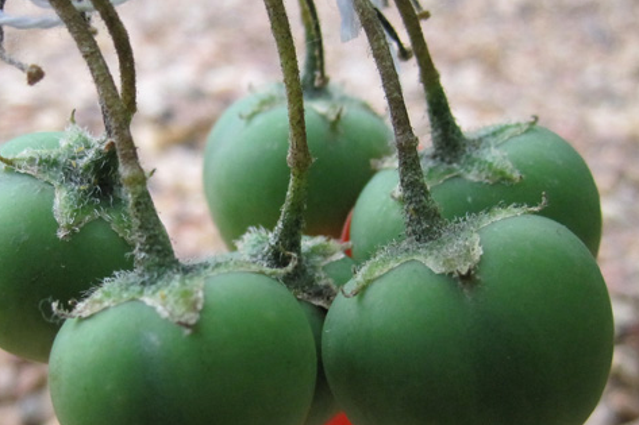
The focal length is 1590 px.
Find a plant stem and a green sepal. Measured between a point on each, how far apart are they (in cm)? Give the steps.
Plant stem: pixel (116, 127), depth ≈ 10.4 cm
Green sepal: pixel (166, 288), depth ≈ 10.5 cm
Gap in the image plane ≈ 1.1 cm
Depth gap = 10.5 − 10.4 = 0.1 cm
Distance = √(gap in the image plane² + depth gap²) = √(1.1² + 0.1²) = 1.1 cm
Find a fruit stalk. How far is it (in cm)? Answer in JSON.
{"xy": [403, 130], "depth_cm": 10.8}
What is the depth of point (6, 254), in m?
0.112
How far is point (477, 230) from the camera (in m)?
0.107
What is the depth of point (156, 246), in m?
0.106
